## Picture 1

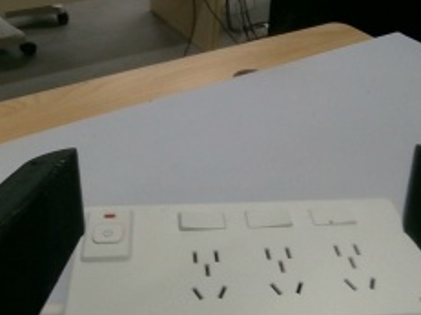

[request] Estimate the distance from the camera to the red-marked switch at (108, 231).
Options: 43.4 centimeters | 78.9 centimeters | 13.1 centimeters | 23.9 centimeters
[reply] 23.9 centimeters
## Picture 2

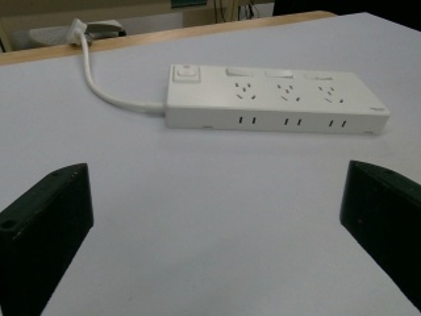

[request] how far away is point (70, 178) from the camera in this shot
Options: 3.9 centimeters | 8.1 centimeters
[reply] 8.1 centimeters
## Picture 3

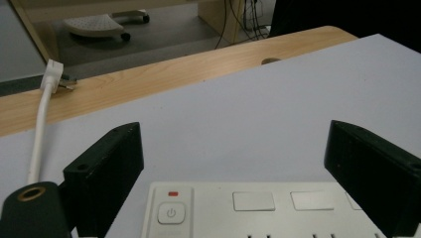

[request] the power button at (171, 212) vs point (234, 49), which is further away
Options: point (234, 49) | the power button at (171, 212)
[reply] point (234, 49)
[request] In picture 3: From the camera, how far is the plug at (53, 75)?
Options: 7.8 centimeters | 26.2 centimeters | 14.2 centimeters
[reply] 26.2 centimeters
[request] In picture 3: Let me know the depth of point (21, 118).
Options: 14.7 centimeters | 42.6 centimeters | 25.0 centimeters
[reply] 25.0 centimeters
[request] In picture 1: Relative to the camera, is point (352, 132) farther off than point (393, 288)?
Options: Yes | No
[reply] Yes
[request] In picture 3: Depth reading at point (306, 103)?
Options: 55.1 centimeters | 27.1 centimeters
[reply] 27.1 centimeters
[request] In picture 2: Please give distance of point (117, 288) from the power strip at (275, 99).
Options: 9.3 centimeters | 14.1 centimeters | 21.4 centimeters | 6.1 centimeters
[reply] 21.4 centimeters
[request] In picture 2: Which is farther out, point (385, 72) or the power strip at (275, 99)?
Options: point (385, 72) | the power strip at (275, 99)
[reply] point (385, 72)
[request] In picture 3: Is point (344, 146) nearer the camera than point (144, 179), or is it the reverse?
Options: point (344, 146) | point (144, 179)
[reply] point (344, 146)
